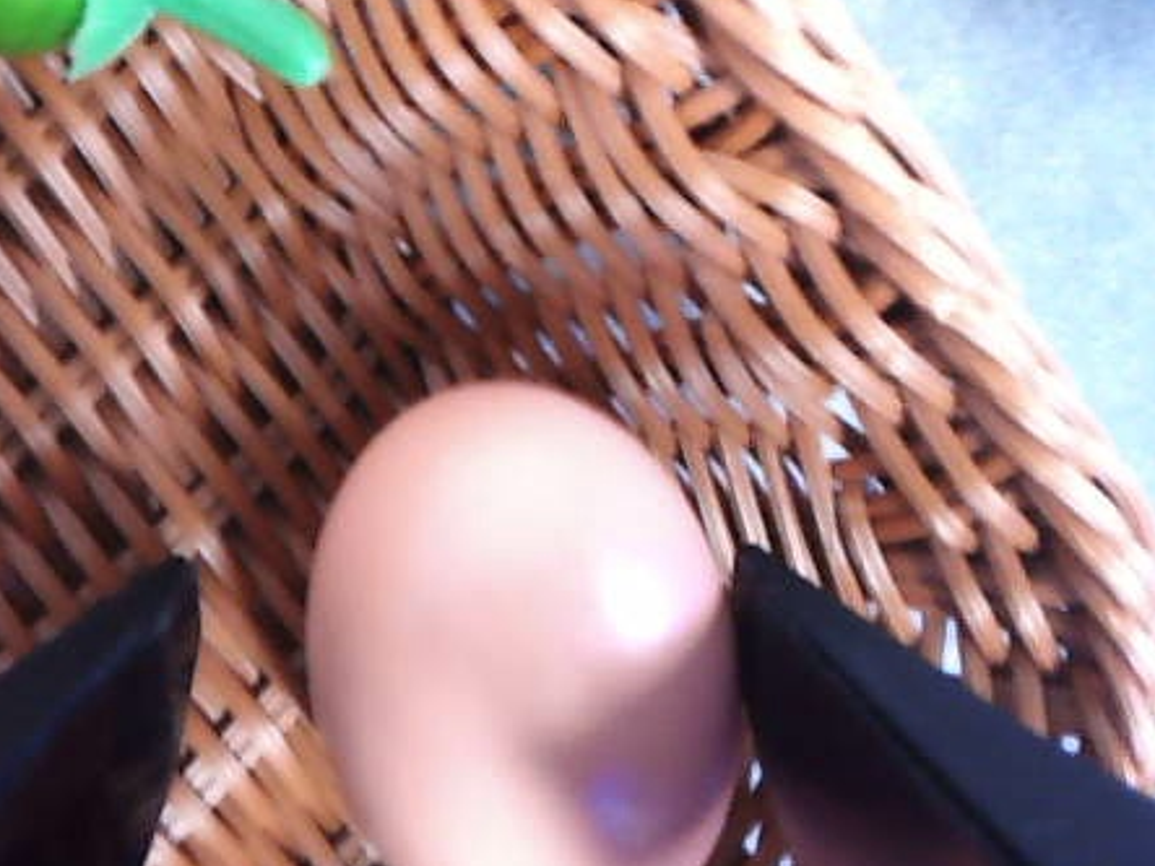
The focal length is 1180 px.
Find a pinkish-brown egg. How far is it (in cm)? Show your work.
Pixel: (521, 643)
Edge pixels: (310, 683), (728, 632)
Span in the image = sqrt((728 - 310)**2 + (683 - 632)**2) = 421 px
Physical span ~ 4.0 cm
Depth = focal length * physical span / span in the image = 1180 * 4.0 / 421 = 11.2 cm
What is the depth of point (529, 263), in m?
0.132
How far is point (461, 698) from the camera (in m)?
0.104
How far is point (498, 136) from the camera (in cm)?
12.5
